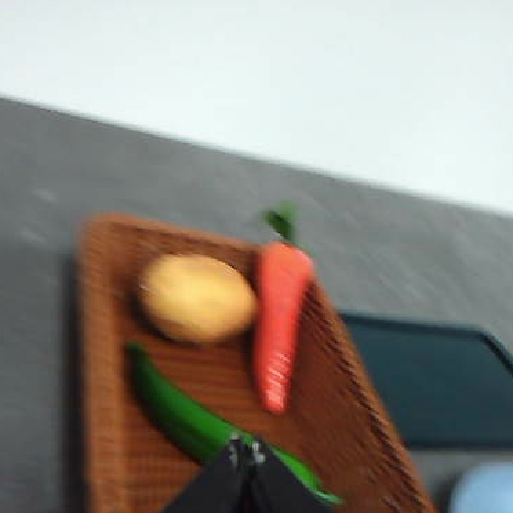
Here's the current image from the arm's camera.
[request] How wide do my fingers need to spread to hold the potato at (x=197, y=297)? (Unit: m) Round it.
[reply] In reality, the potato at (x=197, y=297) is 0.06 meters wide.
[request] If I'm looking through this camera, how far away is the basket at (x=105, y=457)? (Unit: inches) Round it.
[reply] The basket at (x=105, y=457) appears at a camera distance of 12 inches.
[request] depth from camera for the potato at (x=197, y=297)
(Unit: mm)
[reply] From the viewpoint of this photo, the potato at (x=197, y=297) is 426 millimeters away.
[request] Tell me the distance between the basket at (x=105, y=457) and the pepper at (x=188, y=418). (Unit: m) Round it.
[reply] The distance of the basket at (x=105, y=457) from the pepper at (x=188, y=418) is about 0.09 meters.
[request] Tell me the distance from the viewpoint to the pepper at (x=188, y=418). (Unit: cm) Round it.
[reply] Looking through the camera, the pepper at (x=188, y=418) is about 37 centimeters away.
